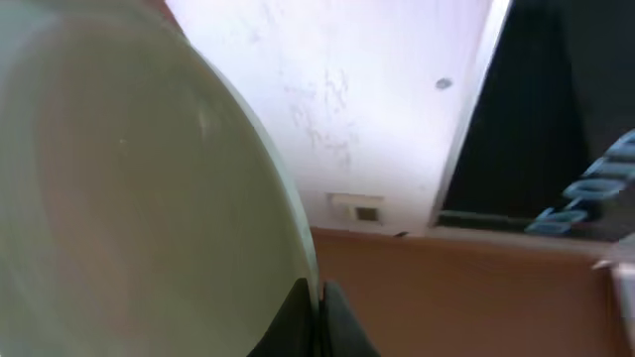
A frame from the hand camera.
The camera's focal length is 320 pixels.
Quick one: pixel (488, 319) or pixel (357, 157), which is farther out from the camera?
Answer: Farther: pixel (488, 319)
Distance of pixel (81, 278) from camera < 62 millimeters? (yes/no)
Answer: No.
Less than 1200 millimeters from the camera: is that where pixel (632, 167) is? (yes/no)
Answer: Yes.
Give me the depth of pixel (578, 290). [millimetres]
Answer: 791 millimeters from the camera.
